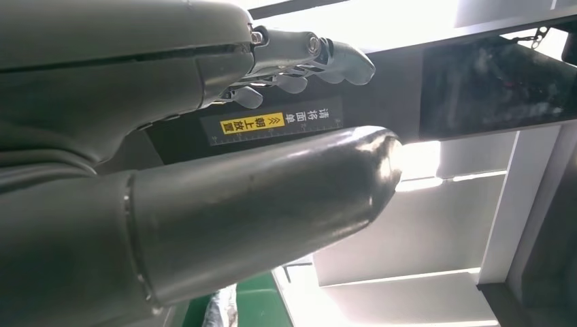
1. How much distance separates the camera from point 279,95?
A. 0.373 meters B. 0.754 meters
A.
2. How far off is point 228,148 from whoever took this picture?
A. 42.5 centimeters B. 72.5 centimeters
A.
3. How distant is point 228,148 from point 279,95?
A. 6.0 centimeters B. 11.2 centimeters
B.
